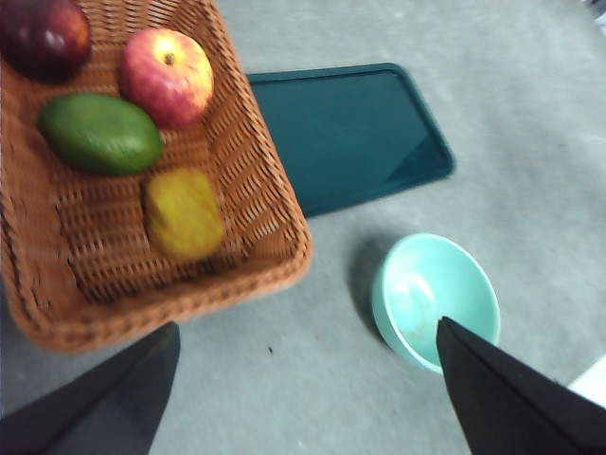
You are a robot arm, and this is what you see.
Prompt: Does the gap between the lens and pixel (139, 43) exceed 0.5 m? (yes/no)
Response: no

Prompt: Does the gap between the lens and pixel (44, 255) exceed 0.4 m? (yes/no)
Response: no

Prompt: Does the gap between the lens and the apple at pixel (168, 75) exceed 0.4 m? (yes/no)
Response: no

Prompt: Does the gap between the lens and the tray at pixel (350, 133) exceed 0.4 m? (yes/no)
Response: yes

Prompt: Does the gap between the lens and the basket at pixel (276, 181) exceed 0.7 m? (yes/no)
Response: no

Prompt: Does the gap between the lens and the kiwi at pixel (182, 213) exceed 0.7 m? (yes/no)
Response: no

